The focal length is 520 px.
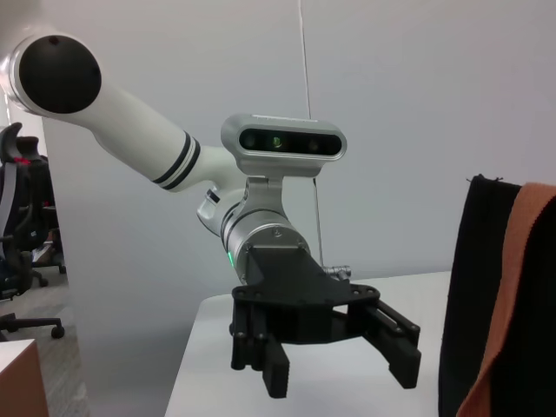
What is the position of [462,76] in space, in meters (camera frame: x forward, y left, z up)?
(0.801, -0.270, 0.202)

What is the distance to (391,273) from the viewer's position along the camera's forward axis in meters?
0.85

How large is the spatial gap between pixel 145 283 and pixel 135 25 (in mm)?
389

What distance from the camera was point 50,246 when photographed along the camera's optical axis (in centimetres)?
375.0

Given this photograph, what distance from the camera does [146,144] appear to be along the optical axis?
1.510 ft

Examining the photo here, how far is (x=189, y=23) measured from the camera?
76.9cm

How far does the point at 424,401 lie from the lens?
49.1 cm

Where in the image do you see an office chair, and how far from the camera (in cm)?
[18,217], 245.9 cm

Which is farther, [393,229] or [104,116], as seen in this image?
[393,229]

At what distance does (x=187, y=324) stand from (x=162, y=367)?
0.08 metres

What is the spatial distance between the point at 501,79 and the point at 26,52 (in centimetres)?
67.1

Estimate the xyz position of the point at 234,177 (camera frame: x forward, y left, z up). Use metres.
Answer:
(0.521, 0.048, 0.032)

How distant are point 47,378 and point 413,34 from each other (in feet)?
6.55

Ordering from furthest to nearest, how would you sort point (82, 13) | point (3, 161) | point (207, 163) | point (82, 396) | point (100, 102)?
point (3, 161), point (82, 396), point (82, 13), point (207, 163), point (100, 102)

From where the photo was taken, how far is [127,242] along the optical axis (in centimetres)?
82.0

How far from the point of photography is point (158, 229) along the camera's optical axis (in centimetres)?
81.8

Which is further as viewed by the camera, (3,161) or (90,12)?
(3,161)

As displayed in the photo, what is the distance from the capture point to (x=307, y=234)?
32.75 inches
